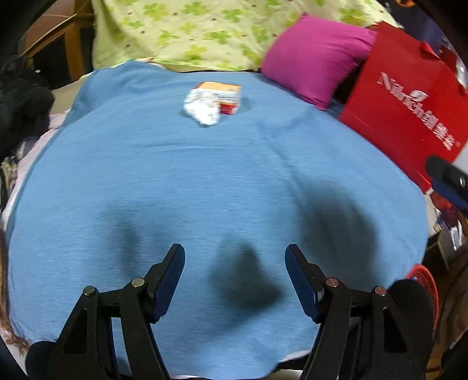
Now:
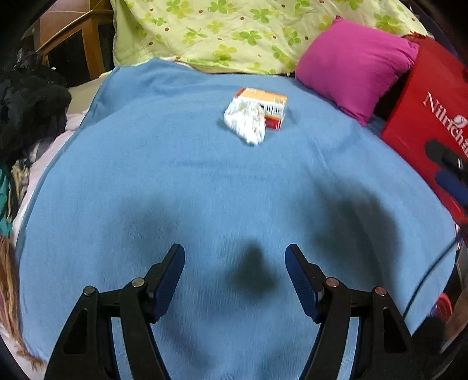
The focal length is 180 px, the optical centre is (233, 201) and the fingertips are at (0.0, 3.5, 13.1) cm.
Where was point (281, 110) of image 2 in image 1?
[234, 98]
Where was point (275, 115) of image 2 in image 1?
[228, 101]
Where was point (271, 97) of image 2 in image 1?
[226, 87]
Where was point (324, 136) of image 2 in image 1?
[274, 118]
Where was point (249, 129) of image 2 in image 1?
[203, 114]
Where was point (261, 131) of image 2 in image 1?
[215, 115]
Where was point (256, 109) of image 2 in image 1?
[211, 97]
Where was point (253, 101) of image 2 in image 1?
[208, 91]
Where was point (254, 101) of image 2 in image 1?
[210, 91]
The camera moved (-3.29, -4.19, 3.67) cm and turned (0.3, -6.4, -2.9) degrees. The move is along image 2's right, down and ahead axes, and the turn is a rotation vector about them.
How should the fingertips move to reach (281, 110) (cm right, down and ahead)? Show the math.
Match in image 1: (234, 98)
Lens distortion: too large to triangulate
Estimated depth ≈ 24.0 cm
Right of the camera ≈ 7.2 cm
Down from the camera ≈ -13.6 cm
Offset = (right, down, depth) - fingertips = (7.2, -13.6, 24.0) - (0.0, 3.5, 13.1) = (7.2, -17.1, 10.9) cm
If I closed now, would that point be between the fingertips? no
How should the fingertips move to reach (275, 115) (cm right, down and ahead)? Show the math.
Match in image 1: (228, 101)
Lens distortion: too large to triangulate
Estimated depth ≈ 24.7 cm
Right of the camera ≈ 6.4 cm
Down from the camera ≈ -13.2 cm
Offset = (right, down, depth) - fingertips = (6.4, -13.2, 24.7) - (0.0, 3.5, 13.1) = (6.4, -16.7, 11.6) cm
If I closed now, would that point be between the fingertips? no
